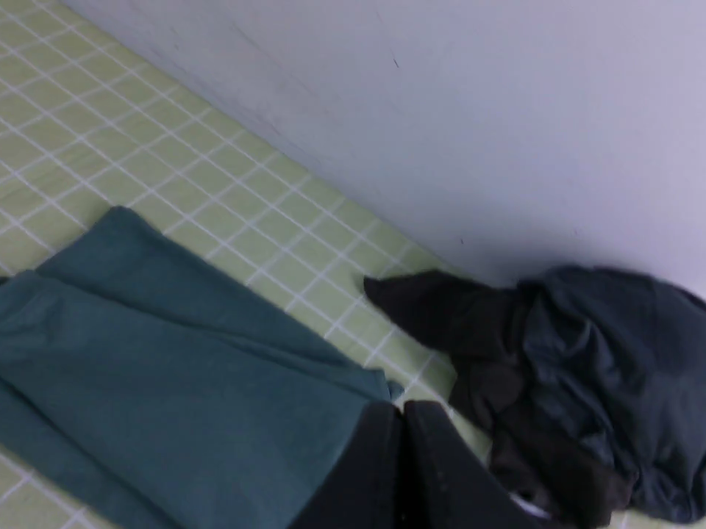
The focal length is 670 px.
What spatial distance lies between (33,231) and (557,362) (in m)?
0.495

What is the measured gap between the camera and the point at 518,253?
0.655 metres

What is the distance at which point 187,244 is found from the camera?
675 millimetres

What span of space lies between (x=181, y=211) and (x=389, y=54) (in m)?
0.269

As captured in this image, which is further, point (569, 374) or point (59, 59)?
point (59, 59)

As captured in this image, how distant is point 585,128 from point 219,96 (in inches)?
16.94

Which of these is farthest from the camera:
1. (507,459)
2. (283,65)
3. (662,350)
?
(283,65)

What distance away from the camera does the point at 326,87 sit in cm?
66.3

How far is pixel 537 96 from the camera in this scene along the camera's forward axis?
20.57 inches

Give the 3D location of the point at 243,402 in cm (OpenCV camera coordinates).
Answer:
(-8.7, 11.0, 53.3)

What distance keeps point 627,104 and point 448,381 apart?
12.00 inches

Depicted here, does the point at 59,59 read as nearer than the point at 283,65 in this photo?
No

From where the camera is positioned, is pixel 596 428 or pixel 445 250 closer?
pixel 596 428

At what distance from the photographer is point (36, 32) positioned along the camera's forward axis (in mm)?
810

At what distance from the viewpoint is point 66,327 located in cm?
54.6

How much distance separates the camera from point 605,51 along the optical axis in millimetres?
463

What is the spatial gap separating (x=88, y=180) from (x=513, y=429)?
0.486 meters

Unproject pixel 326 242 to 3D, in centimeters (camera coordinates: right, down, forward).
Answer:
(-2.8, -2.3, 71.6)

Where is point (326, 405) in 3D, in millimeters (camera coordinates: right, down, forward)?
(-22, 117, 551)

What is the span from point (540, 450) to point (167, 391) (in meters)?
0.325

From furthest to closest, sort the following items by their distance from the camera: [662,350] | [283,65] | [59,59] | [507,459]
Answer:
[59,59] → [283,65] → [507,459] → [662,350]

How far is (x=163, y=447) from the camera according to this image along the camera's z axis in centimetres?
49.7

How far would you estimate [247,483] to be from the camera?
19.09 inches
